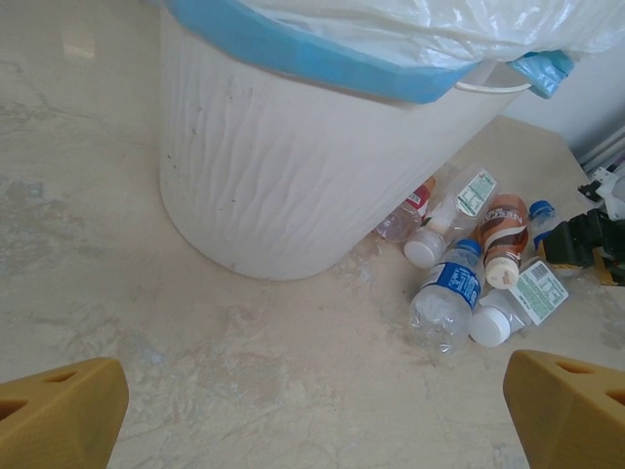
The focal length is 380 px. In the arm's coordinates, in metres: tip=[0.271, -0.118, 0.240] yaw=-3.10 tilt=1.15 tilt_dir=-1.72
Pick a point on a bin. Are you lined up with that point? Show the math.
Bin: pixel (293, 166)
Going straight down, the gripper lands at: (183, 465)
Error right in the image ≈ 0.013 m
Error up in the image ≈ 0.136 m
Image right, in the arm's axes = (cos(yaw), sin(yaw)) = (cos(-3.10), sin(-3.10)) = (-0.999, -0.042)
Image up, in the arm's axes = (-sin(yaw), cos(yaw)) = (0.042, -0.999)
Move = error right × image right + error up × image up = 0.013 × (-0.999, -0.042) + 0.136 × (0.042, -0.999) = (-0.007, -0.136) m
Target = tip + move = (0.271, -0.118) + (-0.007, -0.136) = (0.264, -0.254) m
Distance to move = √((-0.007)² + (-0.136)²) = 0.136 m
Lined up (within 0.02 m)? 0.136 ≥ 0.02, so no
